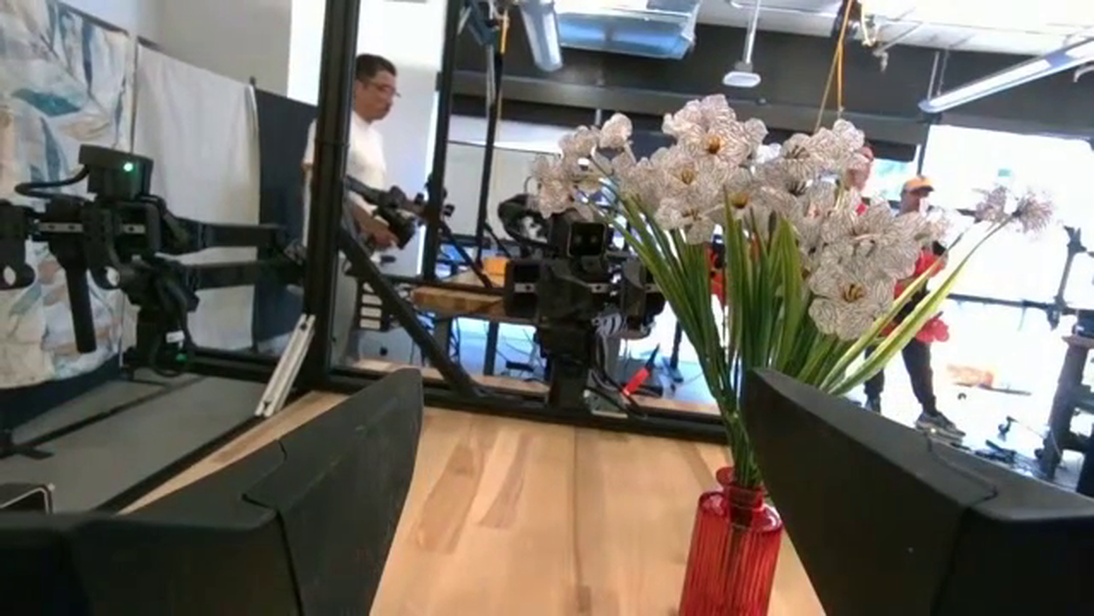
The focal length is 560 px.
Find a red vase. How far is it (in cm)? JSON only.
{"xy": [739, 522], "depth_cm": 31.4}
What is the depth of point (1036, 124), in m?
4.111
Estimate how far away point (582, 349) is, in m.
0.753
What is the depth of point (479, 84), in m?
3.860
